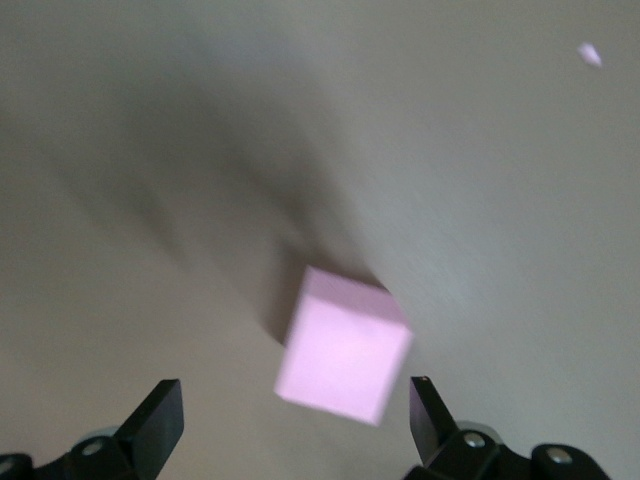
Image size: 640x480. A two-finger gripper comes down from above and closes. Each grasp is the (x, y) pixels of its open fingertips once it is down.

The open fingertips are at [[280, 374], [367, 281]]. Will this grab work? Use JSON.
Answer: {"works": true}

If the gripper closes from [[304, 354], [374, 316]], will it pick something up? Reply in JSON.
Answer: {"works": false, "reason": "too_narrow"}

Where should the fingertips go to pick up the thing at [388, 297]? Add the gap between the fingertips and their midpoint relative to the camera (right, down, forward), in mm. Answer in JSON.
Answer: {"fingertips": [[278, 309], [398, 364]], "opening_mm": 85, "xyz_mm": [11, 61, 245]}

